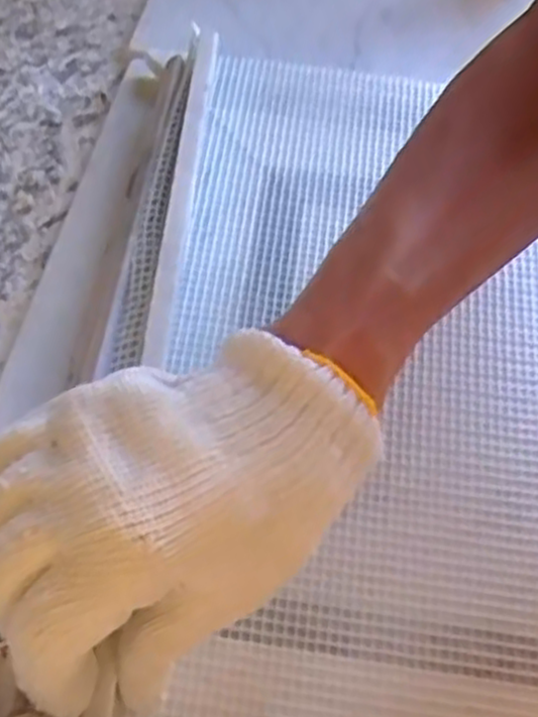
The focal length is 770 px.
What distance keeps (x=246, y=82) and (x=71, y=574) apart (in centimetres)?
30.9

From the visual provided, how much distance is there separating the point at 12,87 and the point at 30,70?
0.02 m

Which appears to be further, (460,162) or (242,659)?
(460,162)

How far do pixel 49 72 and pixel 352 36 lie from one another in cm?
17.7

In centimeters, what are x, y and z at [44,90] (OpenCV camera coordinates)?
(-13.0, -15.1, 45.9)

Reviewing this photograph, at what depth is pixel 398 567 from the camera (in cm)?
29.3

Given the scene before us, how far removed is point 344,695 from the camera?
26.2 cm

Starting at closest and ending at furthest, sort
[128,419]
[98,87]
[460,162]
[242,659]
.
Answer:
[128,419] < [242,659] < [460,162] < [98,87]

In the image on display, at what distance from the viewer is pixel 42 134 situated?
1.445ft

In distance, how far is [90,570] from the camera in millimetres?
199

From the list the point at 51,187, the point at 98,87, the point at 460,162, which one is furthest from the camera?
the point at 98,87

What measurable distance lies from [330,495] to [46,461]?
86 mm

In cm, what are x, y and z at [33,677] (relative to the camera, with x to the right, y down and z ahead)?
(-6.9, 9.4, 20.9)

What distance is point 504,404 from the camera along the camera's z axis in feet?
1.12

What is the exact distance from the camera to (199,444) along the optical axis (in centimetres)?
22.0

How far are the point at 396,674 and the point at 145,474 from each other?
0.13 meters

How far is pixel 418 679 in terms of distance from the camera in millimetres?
270

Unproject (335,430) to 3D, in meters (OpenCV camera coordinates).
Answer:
(0.019, 0.022, 0.232)

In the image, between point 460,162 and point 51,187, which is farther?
point 51,187

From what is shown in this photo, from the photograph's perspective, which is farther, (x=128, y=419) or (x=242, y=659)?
(x=242, y=659)

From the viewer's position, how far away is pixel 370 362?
0.25 m

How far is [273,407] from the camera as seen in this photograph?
0.23m

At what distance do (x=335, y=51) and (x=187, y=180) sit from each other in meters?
0.16
